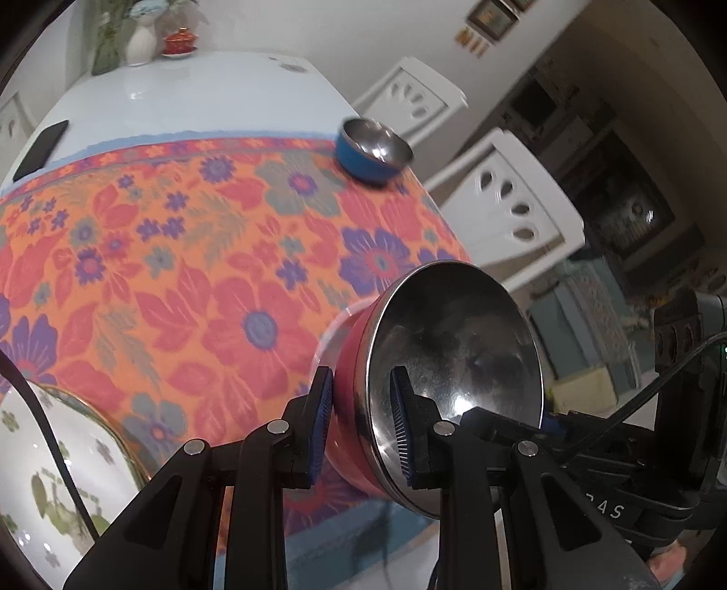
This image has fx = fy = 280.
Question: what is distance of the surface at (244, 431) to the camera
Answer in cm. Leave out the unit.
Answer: 18.4

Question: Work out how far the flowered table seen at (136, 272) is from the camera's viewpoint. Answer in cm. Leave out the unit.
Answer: 19.5

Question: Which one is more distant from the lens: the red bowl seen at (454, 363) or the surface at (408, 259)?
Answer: surface at (408, 259)

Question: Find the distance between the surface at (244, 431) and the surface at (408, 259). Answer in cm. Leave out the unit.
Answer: 27.1

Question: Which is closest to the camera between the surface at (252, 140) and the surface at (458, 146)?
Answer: surface at (252, 140)

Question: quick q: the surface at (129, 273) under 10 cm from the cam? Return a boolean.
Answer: false

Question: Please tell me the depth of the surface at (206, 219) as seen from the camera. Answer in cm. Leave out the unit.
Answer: 25.2

